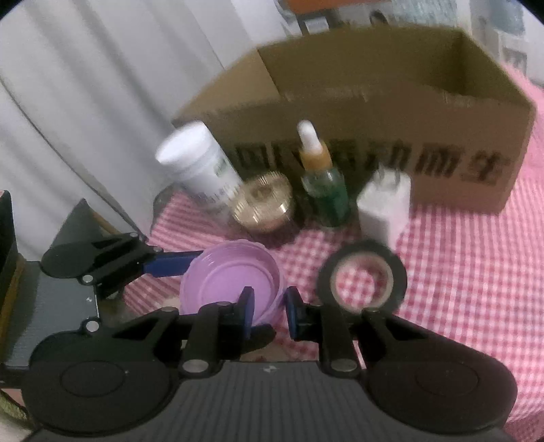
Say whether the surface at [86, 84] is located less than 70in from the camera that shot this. yes
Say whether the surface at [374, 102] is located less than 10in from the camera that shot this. yes
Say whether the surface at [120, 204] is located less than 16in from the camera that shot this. no
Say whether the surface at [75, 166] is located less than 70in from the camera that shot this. yes
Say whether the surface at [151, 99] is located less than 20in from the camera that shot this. no
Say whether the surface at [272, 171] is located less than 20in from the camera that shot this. yes
